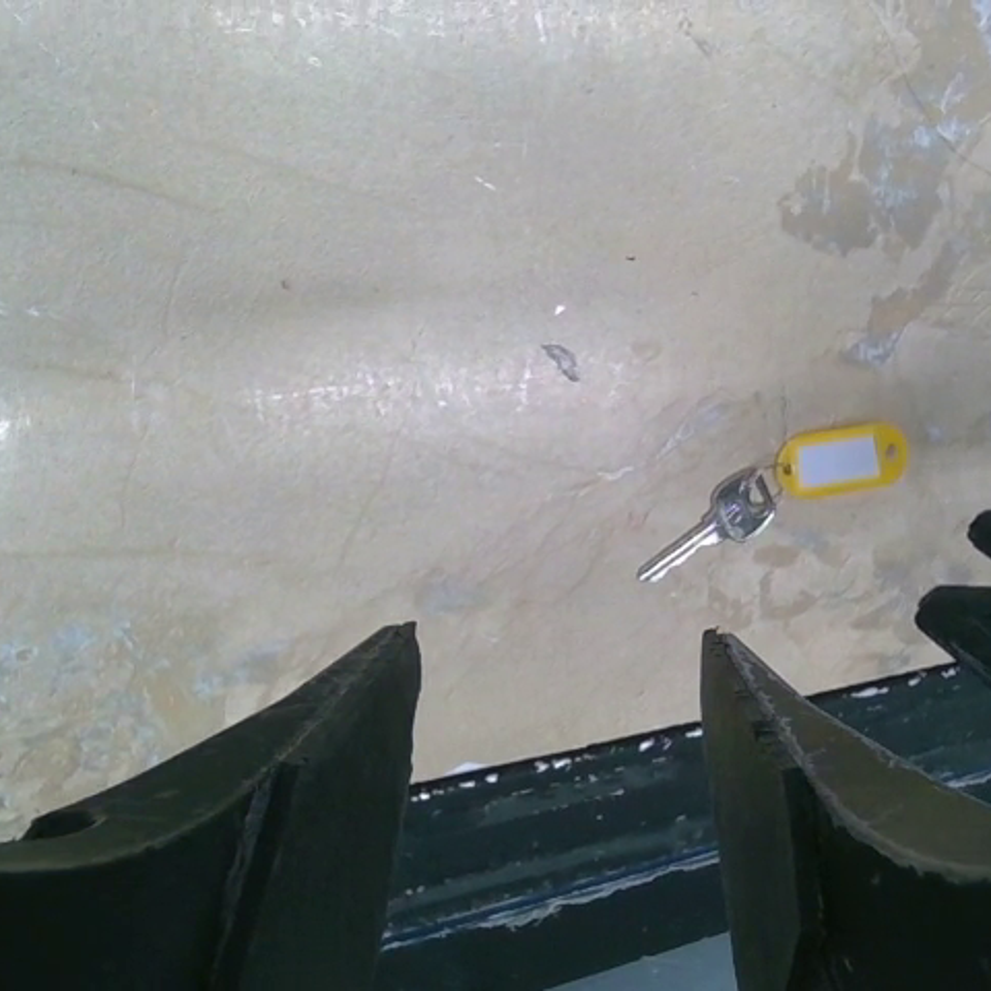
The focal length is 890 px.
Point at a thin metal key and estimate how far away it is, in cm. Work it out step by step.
Position in the image: (742, 504)
Opposite edges: (639, 574), (766, 489)
Size in pixels = sqrt((766 - 639)^2 + (574 - 489)^2) = 153 px
Real size: about 5.2 cm
Depth = focal length * real size / size in pixels = 890 * 5.2 / 153 = 30.2 cm
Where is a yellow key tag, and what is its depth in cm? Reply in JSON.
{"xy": [845, 459], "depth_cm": 30.3}
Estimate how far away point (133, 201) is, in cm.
19.5
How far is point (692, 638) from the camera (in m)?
0.316
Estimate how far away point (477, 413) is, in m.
0.248
